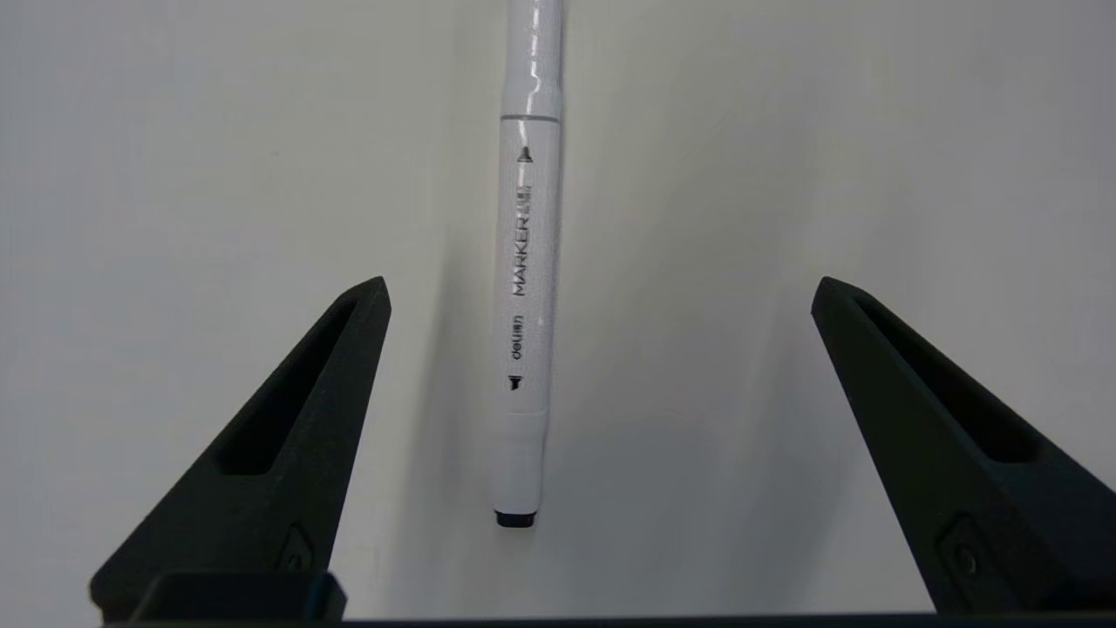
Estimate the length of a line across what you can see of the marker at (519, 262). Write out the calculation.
Real span ≈ 1.7 cm
Edges: (497, 262), (557, 264)
Span in the image = √((557 − 497)² + (264 − 262)²) = 60 px
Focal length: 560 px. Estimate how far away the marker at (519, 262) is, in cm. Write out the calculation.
Depth = focal length × real span / span in the image = 560 × 1.7 / 60 = 15.9 cm
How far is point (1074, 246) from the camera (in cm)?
15.7
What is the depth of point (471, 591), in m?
0.188
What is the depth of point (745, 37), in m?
0.154
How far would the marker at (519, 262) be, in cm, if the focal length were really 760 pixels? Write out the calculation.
Depth = focal length × real span / span in the image = 760 × 1.7 / 60 = 21.5 cm
